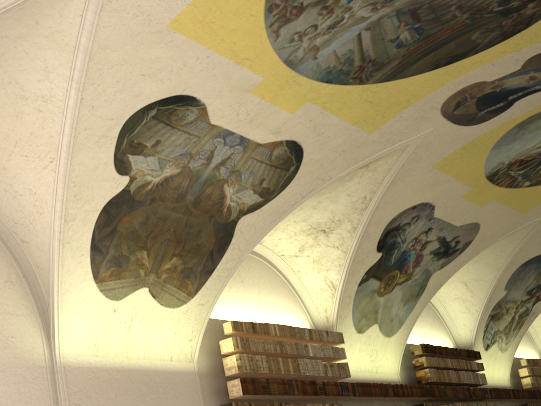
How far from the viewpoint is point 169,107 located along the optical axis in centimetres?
1159

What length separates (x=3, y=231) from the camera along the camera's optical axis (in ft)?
38.6

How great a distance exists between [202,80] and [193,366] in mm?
5067

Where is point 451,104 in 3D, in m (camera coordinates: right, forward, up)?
(2.93, 14.96, 1.59)

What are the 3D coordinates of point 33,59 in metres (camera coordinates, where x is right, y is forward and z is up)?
(-2.69, 9.99, 1.63)

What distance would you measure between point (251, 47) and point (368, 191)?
5816 mm

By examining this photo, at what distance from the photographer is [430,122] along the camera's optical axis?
1530 cm

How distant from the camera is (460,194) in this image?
18590mm

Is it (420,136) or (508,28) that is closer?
(508,28)

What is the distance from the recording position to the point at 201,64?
11271mm

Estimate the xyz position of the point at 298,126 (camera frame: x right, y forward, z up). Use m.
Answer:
(0.41, 13.54, 1.14)

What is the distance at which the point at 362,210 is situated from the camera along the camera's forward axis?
55.6ft

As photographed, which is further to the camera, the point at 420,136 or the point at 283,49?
the point at 420,136

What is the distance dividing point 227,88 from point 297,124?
1867 millimetres

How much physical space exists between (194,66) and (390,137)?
4.97m

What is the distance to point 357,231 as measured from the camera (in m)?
17.3

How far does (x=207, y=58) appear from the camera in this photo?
11234 millimetres

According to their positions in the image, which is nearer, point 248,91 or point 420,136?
point 248,91

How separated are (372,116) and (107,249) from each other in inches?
189

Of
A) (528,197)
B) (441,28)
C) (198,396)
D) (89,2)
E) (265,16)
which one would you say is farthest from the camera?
(528,197)

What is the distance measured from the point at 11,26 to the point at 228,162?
455 cm

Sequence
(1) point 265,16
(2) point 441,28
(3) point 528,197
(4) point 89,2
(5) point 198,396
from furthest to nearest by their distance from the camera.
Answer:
(3) point 528,197, (5) point 198,396, (2) point 441,28, (1) point 265,16, (4) point 89,2

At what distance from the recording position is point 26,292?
1182 centimetres
